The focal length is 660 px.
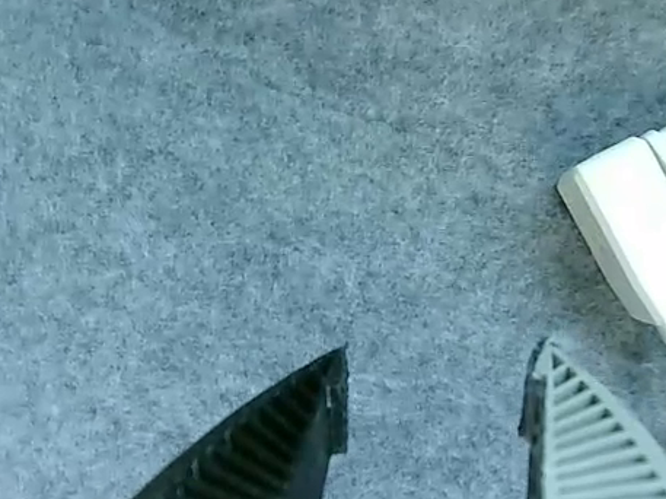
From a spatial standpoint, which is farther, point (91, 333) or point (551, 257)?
point (91, 333)

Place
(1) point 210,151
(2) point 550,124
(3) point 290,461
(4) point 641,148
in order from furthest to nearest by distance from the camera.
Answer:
(1) point 210,151
(2) point 550,124
(4) point 641,148
(3) point 290,461

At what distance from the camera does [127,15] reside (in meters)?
0.22

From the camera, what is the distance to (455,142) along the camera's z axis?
7.77 inches

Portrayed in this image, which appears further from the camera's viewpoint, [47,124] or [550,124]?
[47,124]

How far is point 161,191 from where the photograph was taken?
8.74 inches

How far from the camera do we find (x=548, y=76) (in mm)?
190

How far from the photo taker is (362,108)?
20.4 cm

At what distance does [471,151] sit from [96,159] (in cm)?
12.3

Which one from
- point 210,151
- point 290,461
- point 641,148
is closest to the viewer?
point 290,461

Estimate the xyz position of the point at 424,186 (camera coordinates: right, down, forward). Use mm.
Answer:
(28, -19, 200)

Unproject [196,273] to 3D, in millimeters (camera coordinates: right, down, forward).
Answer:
(-45, 8, 220)

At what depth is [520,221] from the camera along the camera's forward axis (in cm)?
19.3

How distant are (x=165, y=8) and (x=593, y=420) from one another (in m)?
0.18

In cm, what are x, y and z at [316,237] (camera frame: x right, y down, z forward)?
(-0.5, -0.4, 20.9)

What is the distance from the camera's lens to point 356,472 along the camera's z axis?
20.9cm

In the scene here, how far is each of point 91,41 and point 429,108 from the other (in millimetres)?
113

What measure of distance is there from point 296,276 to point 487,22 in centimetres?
9.6

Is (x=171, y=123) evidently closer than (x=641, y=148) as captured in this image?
No

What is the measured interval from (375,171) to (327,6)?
5.2cm

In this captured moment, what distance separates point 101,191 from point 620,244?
16.4 cm

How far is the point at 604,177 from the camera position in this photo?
16.0 centimetres

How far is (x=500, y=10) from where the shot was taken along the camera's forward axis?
0.19 m
